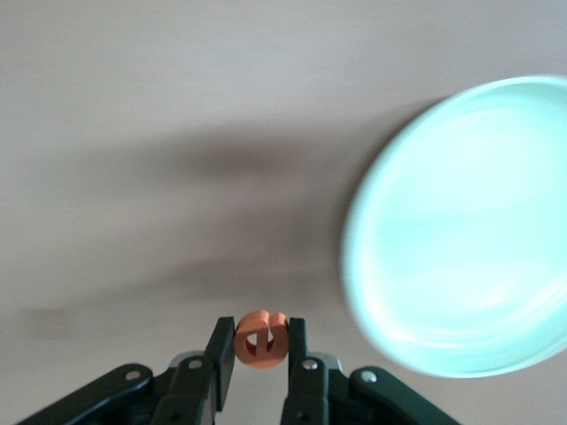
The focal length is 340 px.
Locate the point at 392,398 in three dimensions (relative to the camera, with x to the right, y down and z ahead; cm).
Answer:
(3.1, 5.4, 9.9)

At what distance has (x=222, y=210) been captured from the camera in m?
0.216

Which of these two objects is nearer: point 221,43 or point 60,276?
point 221,43

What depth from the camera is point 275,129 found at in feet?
0.674

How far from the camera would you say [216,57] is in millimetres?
191

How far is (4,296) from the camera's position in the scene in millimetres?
218

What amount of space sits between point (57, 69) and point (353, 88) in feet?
0.546

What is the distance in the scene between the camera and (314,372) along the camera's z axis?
0.372ft

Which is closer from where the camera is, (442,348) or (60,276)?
(60,276)

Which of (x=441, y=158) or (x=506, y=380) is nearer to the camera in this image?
(x=441, y=158)

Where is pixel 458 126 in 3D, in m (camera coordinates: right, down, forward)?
(0.106, -0.054, 0.208)

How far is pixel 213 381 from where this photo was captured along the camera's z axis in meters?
0.117

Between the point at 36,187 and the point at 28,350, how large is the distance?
0.379 ft

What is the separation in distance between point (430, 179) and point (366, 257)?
0.214 ft

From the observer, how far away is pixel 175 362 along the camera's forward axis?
130 millimetres

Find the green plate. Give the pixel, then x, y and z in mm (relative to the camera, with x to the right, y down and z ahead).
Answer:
(461, 230), at (119, 11, 231)

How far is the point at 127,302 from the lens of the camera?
22.8cm
